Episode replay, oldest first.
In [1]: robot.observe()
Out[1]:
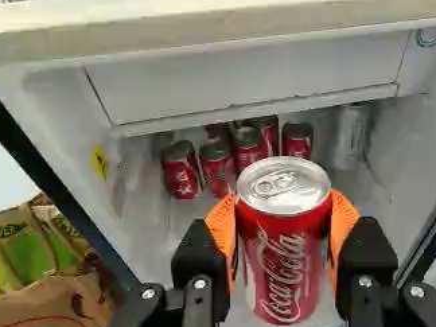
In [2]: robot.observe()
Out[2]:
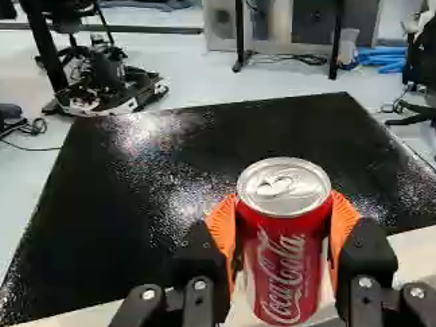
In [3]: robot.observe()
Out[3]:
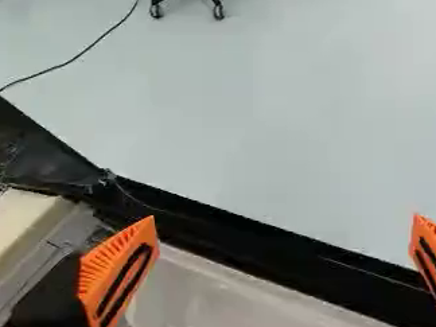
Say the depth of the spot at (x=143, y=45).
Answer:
179 centimetres
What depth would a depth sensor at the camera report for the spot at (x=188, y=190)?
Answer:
123 centimetres
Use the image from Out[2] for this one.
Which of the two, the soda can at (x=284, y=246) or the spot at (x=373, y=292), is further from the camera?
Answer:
the soda can at (x=284, y=246)
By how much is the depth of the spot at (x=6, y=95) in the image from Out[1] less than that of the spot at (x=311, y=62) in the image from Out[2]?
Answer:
277 centimetres
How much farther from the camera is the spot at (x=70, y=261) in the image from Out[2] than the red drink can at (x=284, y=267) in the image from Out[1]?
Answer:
13 centimetres
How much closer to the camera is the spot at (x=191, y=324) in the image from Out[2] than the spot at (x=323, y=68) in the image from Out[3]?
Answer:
127 centimetres
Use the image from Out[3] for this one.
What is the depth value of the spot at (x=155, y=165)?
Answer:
134 centimetres
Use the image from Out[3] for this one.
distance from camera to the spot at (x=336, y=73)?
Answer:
135 centimetres
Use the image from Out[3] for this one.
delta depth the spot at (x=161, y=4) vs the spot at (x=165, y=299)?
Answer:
165 centimetres
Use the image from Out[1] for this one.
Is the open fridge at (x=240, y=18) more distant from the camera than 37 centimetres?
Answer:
no
